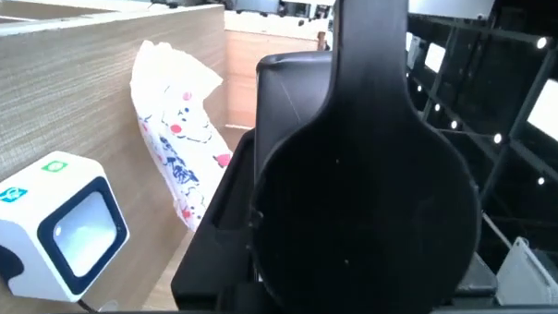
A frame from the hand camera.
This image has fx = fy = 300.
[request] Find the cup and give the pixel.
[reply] I don't see the cup anywhere in the frame.
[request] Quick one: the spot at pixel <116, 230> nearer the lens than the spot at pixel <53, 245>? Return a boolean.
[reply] false
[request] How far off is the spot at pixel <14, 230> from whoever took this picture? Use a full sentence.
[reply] The image puts the spot at pixel <14, 230> at a depth of 24.0cm.
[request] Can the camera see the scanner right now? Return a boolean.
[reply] true
